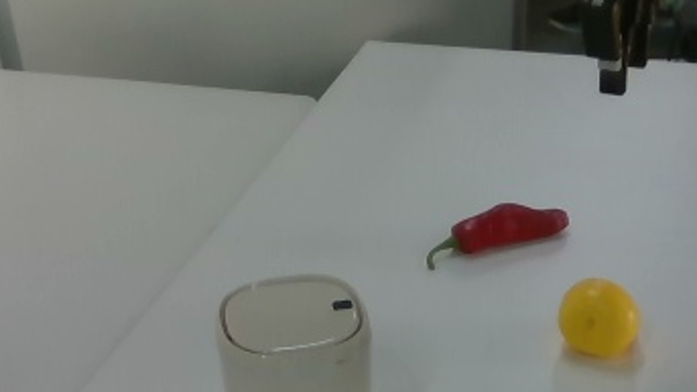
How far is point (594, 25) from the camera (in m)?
0.978
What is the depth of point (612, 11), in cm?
95.6
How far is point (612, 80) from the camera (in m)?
1.029
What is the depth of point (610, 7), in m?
0.953
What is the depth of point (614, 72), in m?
1.023
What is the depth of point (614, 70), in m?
1.021
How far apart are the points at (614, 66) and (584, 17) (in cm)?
6.5
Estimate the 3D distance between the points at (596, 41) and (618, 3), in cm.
3.4
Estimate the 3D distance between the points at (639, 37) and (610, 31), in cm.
9.7
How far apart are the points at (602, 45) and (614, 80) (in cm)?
4.0
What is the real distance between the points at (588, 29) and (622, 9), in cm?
3.9
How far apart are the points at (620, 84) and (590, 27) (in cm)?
7.6
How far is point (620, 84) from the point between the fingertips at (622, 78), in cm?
3.0
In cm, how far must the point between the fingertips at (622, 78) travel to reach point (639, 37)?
3.6
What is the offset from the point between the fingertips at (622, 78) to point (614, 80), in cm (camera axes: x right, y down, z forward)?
-1.6, 1.0, -3.4
